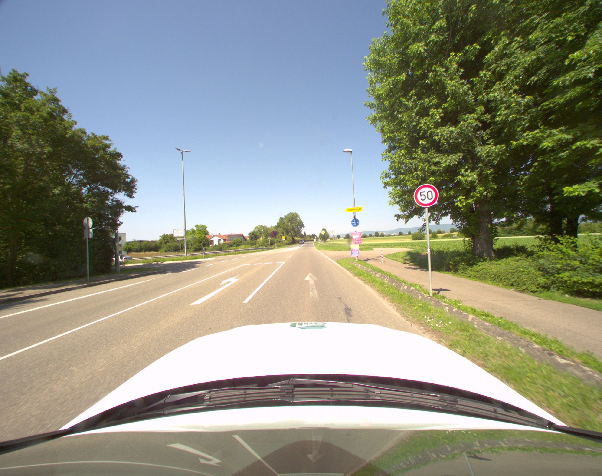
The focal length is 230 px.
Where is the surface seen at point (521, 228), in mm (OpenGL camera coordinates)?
(12606, 495, -13114)

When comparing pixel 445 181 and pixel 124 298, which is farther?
pixel 445 181

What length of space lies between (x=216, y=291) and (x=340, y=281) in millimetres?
4065

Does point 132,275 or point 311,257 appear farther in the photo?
point 311,257

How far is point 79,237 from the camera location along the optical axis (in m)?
14.2

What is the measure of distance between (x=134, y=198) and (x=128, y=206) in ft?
4.71

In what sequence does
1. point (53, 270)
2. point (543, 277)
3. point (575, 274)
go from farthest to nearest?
point (53, 270)
point (543, 277)
point (575, 274)

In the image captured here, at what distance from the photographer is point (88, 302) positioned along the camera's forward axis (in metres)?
6.99

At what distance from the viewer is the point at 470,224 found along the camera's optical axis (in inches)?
424

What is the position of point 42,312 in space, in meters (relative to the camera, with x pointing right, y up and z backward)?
(-7.05, -2.01, -6.04)

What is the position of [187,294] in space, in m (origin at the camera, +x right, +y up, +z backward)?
(-3.63, -1.77, -6.96)

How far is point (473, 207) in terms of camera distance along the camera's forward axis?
1120cm

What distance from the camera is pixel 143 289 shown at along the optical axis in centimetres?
876

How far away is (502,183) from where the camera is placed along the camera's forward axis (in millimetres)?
9720

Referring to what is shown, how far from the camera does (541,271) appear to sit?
24.0 ft

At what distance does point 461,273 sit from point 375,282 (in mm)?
6093

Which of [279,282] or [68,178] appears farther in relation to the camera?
[68,178]

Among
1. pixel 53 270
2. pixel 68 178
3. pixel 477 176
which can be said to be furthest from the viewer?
pixel 68 178

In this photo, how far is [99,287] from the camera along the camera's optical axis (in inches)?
397

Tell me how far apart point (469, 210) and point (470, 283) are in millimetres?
3083

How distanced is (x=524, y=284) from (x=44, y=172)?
2188 cm

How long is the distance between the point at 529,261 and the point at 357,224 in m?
9.15

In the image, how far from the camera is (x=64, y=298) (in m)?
7.96
